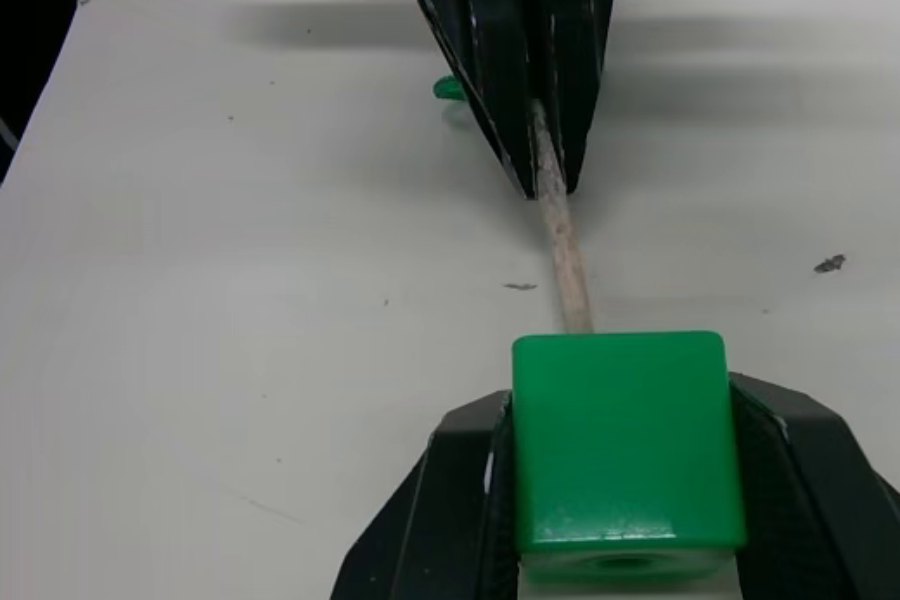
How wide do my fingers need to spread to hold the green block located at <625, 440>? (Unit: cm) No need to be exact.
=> Approximately 3 cm.
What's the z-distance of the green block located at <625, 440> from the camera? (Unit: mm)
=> Approximately 82 mm.
